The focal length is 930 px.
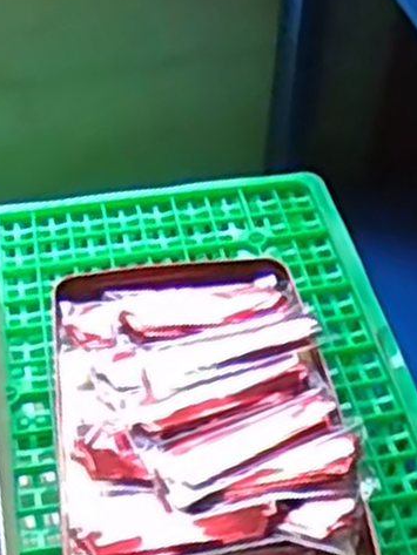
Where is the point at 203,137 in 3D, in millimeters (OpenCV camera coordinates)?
(-8, -224, 1485)

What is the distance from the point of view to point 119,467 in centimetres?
66.0

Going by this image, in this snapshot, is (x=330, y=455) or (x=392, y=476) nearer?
(x=330, y=455)

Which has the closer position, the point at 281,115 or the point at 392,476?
the point at 392,476

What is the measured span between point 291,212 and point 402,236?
446 mm

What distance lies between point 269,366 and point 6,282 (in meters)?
0.278

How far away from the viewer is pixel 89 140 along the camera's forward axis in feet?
4.643

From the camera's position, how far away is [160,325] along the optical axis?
72.9cm

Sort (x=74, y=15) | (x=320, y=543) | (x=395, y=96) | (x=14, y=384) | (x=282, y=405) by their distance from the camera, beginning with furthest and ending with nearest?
(x=395, y=96), (x=74, y=15), (x=14, y=384), (x=282, y=405), (x=320, y=543)

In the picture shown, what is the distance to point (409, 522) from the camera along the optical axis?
2.291 feet

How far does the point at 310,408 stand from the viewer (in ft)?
2.215

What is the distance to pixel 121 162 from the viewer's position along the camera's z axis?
4.850ft

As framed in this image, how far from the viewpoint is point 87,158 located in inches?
56.91

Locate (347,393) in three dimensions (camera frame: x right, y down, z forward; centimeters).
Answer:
(11.2, 9.4, 77.7)

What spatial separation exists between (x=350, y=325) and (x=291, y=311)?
9.7 centimetres

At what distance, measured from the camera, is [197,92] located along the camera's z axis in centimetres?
139.6

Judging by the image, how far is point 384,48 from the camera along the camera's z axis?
1.219 m

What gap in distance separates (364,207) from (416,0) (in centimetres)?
40.8

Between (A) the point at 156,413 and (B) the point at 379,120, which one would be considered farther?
(B) the point at 379,120

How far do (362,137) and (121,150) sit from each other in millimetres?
373

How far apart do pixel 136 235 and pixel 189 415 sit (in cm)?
26.2

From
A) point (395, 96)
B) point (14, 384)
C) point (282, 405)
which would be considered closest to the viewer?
point (282, 405)

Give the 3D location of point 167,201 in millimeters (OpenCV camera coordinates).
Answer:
(-40, -75, 910)
